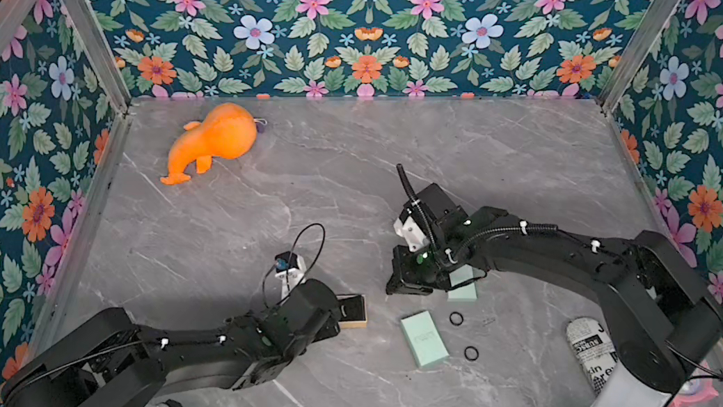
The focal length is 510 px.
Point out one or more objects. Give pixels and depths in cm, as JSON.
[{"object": "orange plush toy", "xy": [229, 131], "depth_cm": 108.3}]
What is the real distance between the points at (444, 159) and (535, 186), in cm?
19.7
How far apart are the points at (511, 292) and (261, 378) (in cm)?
49.9
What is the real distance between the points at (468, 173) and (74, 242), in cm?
83.5
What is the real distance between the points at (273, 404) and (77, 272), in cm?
45.8
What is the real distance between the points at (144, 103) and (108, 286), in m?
0.47
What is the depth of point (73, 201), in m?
1.07
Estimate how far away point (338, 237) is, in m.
1.00
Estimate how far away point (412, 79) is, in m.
1.22
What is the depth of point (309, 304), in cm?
67.7
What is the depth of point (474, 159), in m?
1.13
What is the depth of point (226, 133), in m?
1.08
